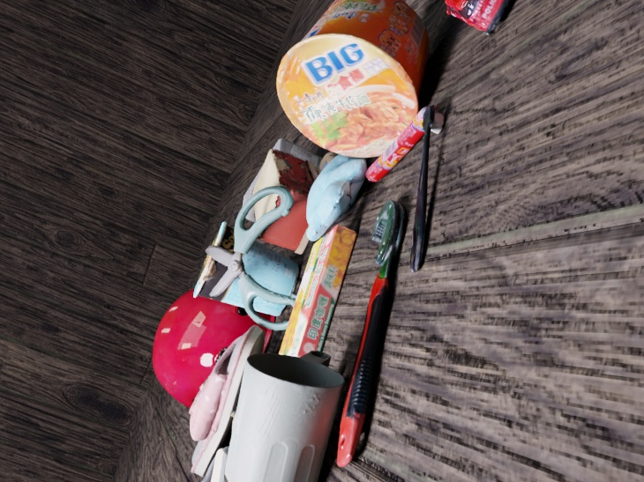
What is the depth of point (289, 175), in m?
1.173
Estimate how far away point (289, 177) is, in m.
1.048
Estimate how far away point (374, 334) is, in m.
0.685
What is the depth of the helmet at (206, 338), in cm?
120.3
